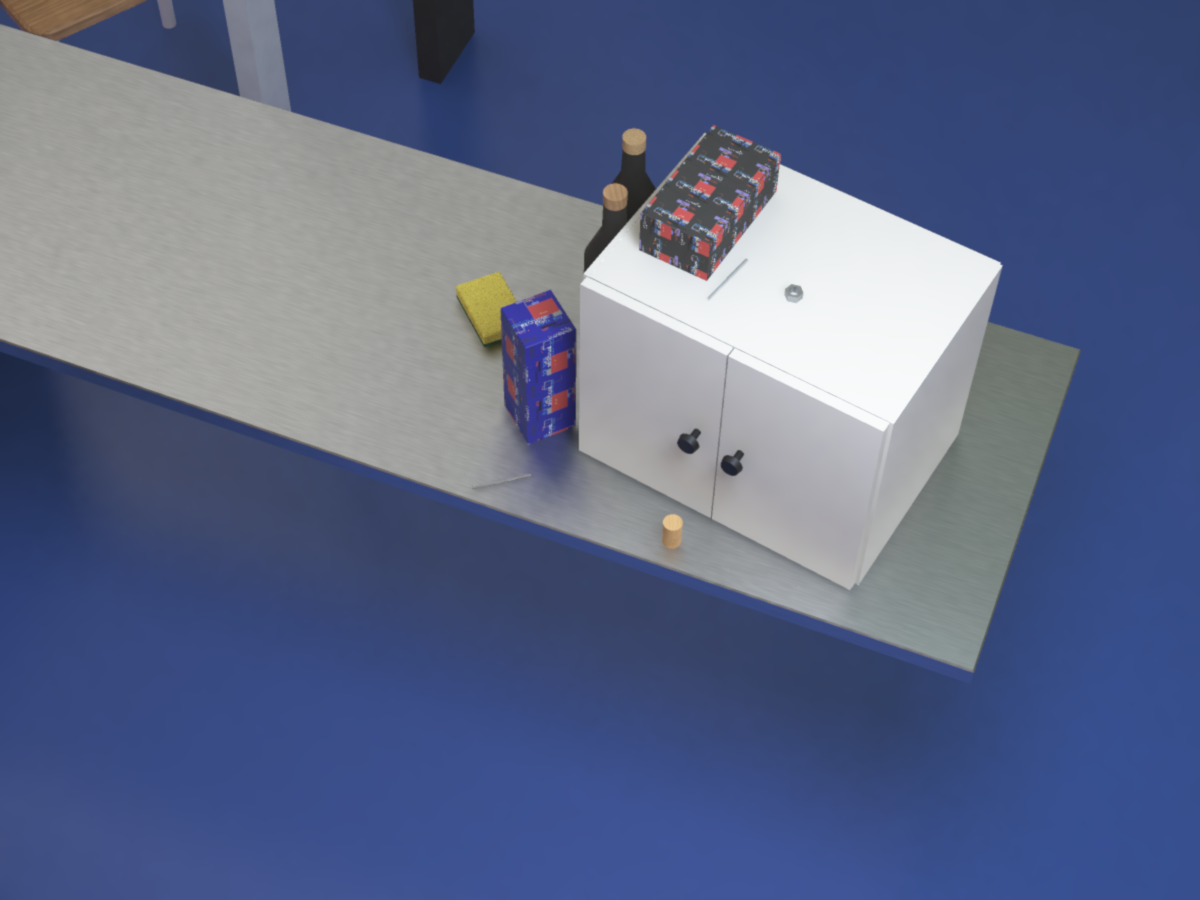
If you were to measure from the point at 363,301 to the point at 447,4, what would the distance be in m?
1.355

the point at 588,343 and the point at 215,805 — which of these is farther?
the point at 215,805

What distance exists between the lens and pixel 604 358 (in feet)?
7.806

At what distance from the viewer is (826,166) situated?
3.870 metres

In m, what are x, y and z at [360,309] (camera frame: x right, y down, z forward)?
(-0.328, -0.193, 2.702)

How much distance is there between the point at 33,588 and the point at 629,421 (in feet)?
4.256

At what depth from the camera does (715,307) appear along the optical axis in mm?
2280

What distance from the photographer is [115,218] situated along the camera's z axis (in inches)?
110.15

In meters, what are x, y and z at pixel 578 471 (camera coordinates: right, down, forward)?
(-0.028, 0.028, 2.542)

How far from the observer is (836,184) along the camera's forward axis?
3.841 metres

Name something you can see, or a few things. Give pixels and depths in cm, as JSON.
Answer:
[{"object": "cylinder", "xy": [672, 531], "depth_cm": 244.2}, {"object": "nut", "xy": [792, 297], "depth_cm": 227.8}]

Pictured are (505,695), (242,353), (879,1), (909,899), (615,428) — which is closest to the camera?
(615,428)

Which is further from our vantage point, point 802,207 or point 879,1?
point 879,1

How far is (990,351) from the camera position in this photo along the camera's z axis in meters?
2.672

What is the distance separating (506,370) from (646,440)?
213 millimetres

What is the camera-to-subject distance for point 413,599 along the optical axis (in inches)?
128.24

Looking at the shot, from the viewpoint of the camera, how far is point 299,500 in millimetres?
3374

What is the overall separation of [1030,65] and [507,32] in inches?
42.54
